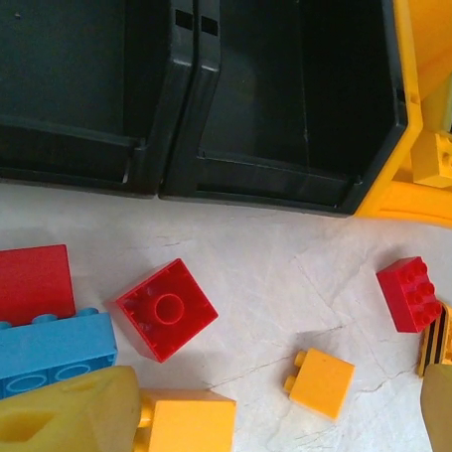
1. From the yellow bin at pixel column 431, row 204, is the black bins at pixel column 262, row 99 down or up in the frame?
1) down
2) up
2
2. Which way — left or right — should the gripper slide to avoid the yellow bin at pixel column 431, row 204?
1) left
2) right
1
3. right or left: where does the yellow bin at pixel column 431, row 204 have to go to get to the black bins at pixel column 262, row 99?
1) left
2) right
1
